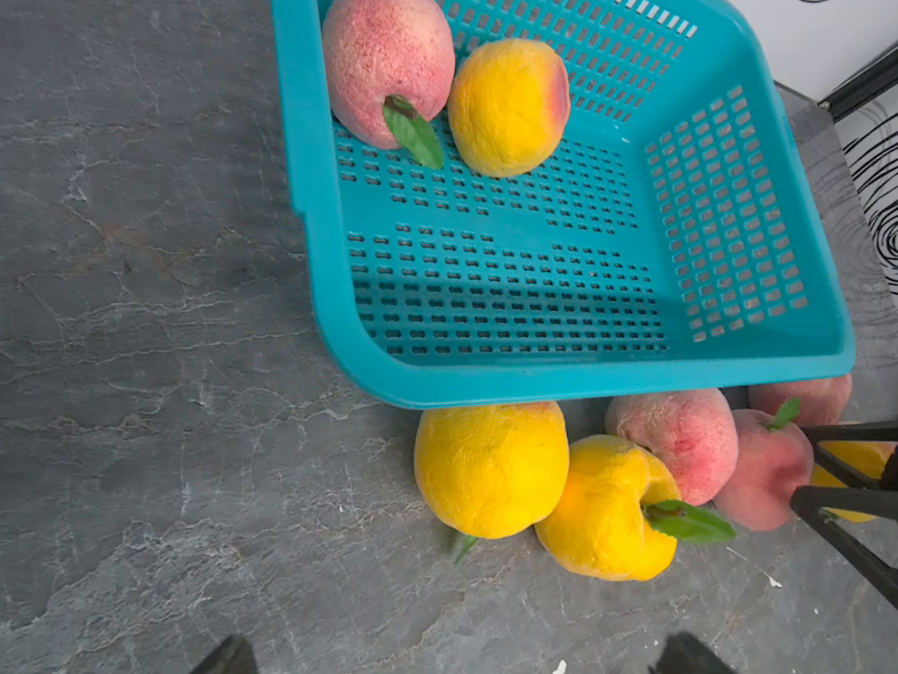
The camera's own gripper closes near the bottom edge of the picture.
Compute the x-y correction (tool frame, no approach) needed to point the gripper at the speckled pink peach at [385, 33].
Answer:
left by 0.034 metres, up by 0.120 metres
How far is it from the fingertips to the turquoise basket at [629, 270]?
Answer:
0.352 metres
By how much should the gripper move forward to bring its tips level with the speckled pink peach at [385, 33]?
Answer:
0.219 metres
